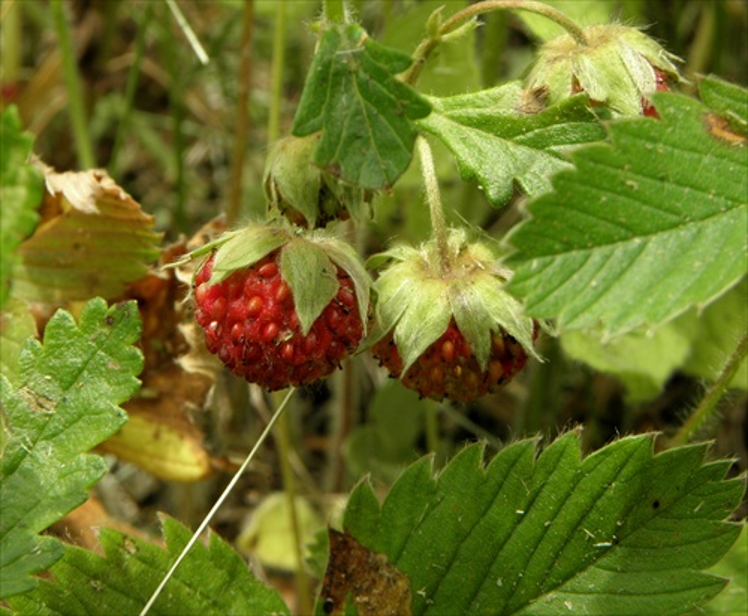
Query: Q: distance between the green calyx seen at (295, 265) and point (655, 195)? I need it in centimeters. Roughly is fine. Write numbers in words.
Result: Three centimetres.
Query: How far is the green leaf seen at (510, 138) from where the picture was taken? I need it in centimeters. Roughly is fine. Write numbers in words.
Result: Thirteen centimetres.
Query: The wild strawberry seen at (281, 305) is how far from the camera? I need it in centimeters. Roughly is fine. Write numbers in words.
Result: Thirteen centimetres.
